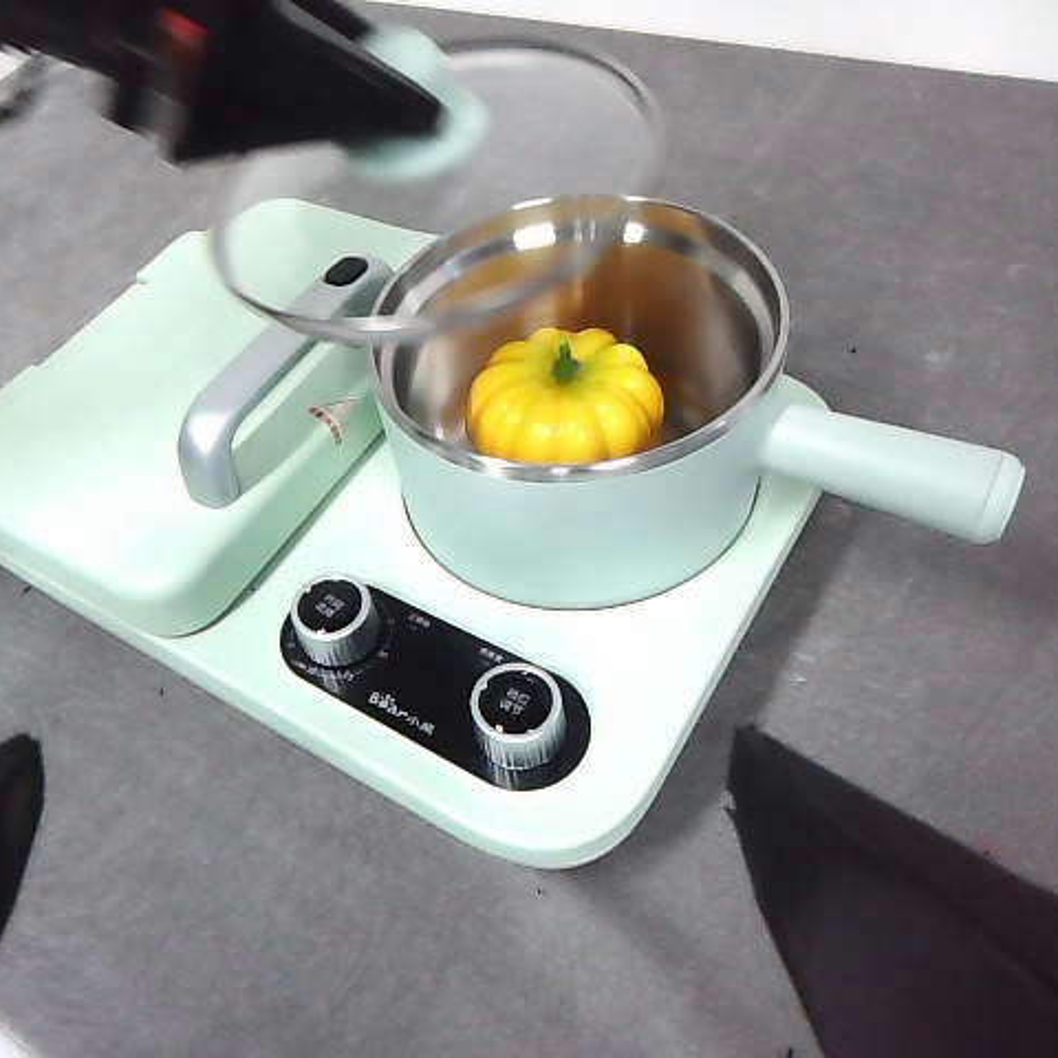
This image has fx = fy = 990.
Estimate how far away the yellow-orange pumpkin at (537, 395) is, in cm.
40.3
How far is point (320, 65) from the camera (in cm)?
30.8
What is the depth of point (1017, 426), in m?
0.479
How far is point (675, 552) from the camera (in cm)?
37.6
